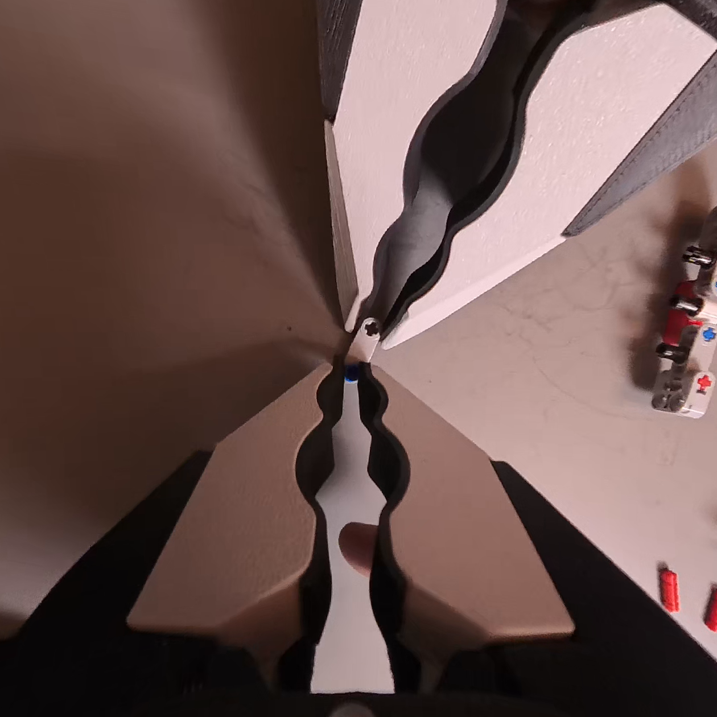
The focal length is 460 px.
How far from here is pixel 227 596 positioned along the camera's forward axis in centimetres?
6.3

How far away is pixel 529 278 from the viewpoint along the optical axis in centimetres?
16.6

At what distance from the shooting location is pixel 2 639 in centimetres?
14.9

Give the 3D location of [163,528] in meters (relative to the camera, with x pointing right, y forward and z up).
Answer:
(-0.033, 0.075, -0.030)

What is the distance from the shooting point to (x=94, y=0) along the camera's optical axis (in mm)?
157

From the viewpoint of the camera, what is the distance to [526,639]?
5.9 cm

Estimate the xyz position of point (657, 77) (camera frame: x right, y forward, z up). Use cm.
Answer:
(5.6, 9.4, 5.1)

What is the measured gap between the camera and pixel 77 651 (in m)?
0.06

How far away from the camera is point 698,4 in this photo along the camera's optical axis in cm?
8.7

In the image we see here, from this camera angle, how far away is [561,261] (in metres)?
0.17

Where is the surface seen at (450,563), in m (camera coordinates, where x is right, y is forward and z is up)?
(0.015, 0.069, -0.033)

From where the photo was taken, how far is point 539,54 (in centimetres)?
9.8
